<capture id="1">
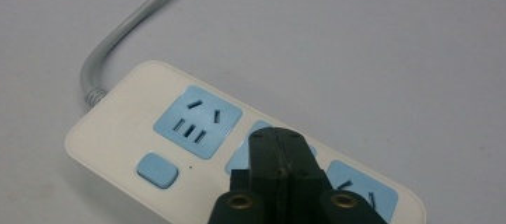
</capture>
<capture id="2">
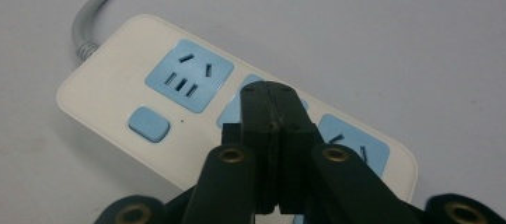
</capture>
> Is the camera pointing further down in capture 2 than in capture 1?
yes
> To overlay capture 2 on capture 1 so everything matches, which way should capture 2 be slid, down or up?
down
